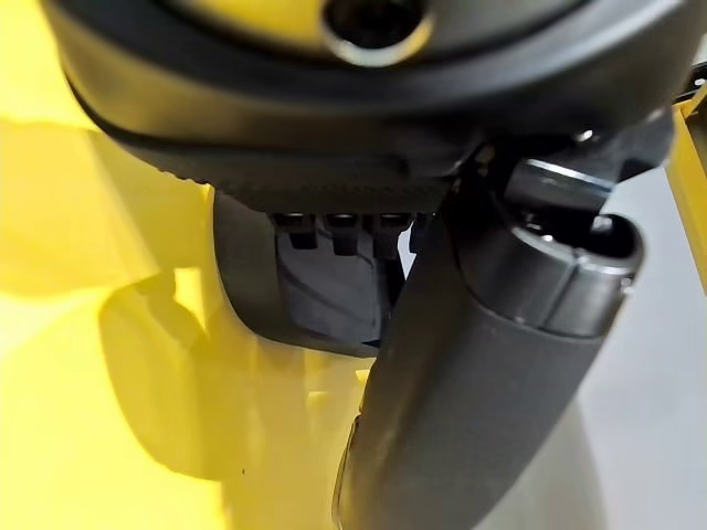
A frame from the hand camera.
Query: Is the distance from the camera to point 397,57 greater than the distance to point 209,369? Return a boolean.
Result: false
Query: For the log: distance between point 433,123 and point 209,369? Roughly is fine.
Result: 13 centimeters
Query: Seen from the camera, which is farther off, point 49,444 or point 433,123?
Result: point 49,444
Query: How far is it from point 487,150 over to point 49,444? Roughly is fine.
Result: 12 centimeters
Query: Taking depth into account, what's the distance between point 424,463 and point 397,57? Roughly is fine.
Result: 7 centimeters
